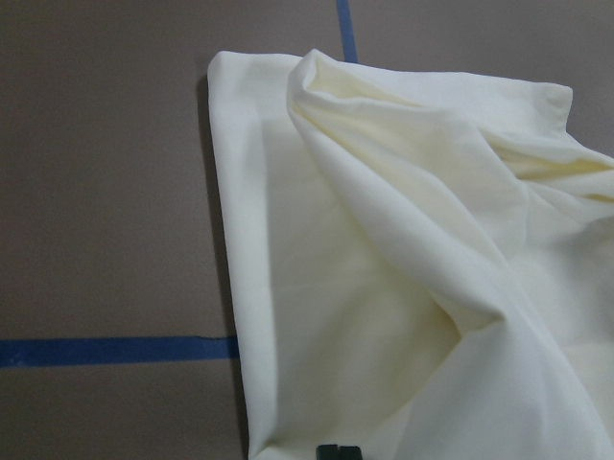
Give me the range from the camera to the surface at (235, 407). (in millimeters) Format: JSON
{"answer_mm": 182}

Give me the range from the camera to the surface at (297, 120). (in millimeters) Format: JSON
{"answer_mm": 223}

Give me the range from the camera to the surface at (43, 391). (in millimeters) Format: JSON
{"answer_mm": 157}

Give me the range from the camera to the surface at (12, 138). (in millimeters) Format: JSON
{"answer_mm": 184}

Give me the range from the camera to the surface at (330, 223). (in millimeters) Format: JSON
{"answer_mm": 226}

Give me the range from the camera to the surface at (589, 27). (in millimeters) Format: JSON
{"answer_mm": 472}

